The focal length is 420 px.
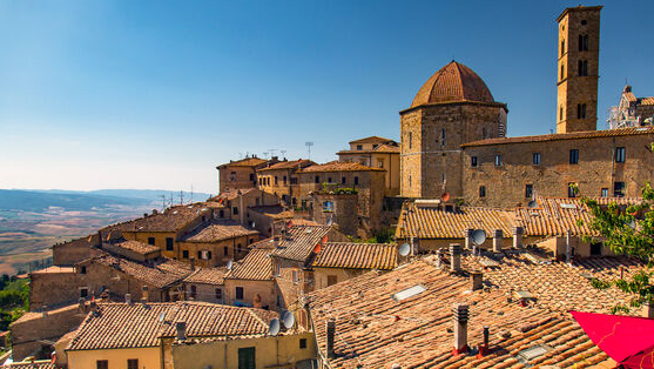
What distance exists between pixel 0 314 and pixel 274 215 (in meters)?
44.9

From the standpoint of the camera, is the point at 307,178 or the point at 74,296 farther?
the point at 307,178

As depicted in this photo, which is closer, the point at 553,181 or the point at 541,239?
the point at 541,239

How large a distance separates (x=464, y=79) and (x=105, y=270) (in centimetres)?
3662

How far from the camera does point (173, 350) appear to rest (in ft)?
43.0

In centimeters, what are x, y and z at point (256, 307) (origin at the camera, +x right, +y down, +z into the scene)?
(-451, 786, 2672)

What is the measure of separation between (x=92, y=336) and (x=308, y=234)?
13014mm

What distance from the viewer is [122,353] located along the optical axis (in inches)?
782

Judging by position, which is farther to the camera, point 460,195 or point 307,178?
point 307,178

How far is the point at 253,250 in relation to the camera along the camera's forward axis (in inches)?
1229

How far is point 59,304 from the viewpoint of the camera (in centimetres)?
2976

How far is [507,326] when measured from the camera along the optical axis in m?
9.26

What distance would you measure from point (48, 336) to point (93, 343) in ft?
32.7

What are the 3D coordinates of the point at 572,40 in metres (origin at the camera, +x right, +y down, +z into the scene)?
(22.86, -13.39, 39.13)

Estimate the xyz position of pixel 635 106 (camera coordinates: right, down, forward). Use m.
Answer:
(32.29, -8.15, 43.80)

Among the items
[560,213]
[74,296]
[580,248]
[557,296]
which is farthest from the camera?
[74,296]

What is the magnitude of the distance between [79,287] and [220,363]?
2183 cm

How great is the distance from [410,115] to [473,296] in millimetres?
34587

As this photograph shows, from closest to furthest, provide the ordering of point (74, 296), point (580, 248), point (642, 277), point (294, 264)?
point (642, 277)
point (580, 248)
point (294, 264)
point (74, 296)

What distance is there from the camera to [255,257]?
29700 millimetres

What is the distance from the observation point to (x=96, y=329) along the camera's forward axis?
21.0m

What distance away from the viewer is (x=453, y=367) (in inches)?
317

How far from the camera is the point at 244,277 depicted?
27204 mm
